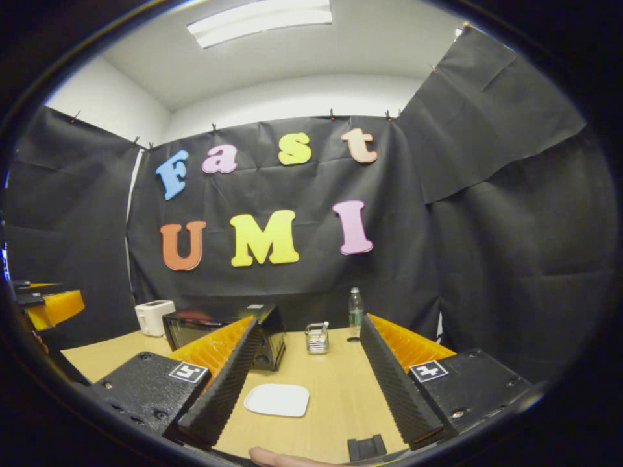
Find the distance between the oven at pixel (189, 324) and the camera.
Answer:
47.8 cm.
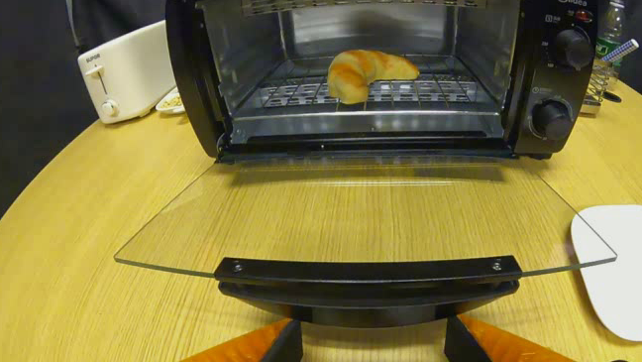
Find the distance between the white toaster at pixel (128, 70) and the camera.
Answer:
38.7 cm.
